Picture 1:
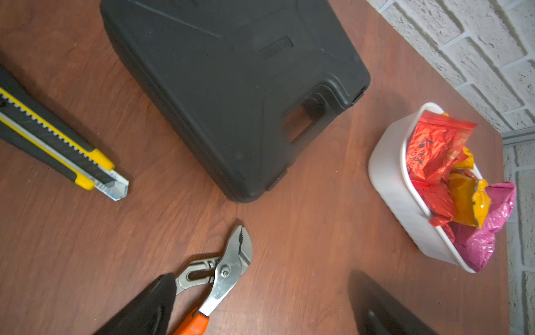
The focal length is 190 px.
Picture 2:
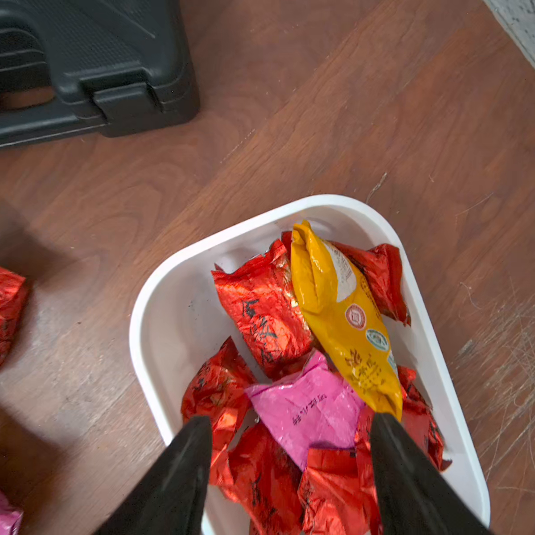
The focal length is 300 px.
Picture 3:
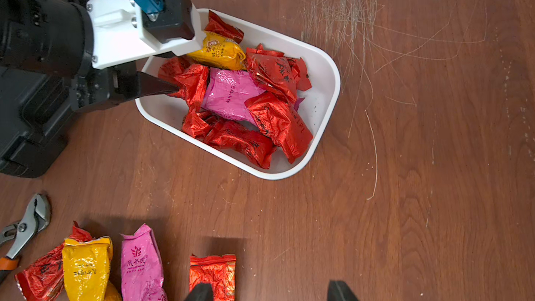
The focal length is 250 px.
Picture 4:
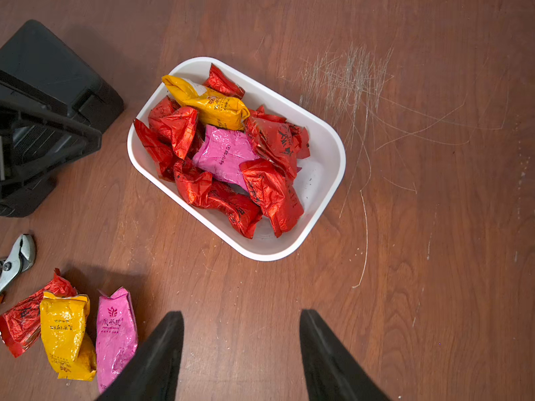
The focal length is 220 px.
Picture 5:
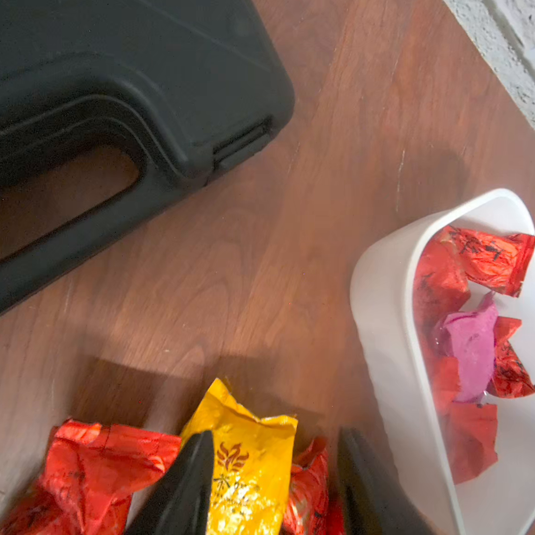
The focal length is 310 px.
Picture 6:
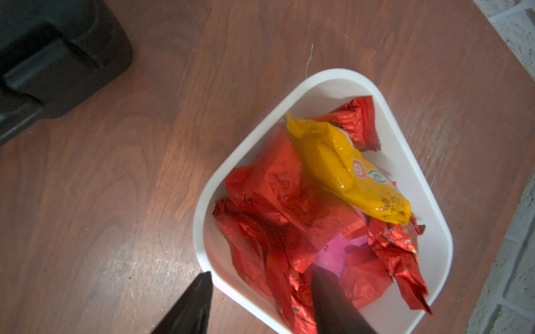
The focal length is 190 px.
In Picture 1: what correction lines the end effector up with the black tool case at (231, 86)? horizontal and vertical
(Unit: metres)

0.028 m left, 0.077 m up.

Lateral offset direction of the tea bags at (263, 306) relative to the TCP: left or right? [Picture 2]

Left.

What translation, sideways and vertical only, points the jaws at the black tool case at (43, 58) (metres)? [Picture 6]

0.100 m left, 0.093 m up.

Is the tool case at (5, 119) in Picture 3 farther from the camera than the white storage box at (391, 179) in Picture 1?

Yes.

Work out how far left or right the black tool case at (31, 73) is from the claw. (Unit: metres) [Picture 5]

0.080 m left.

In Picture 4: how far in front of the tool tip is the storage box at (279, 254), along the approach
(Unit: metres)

About 0.116 m.

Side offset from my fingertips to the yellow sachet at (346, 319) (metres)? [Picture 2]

0.029 m right.

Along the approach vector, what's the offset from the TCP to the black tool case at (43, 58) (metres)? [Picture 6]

About 0.036 m.

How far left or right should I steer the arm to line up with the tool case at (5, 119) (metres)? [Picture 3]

0.358 m left.

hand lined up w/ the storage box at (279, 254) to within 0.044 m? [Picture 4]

No.

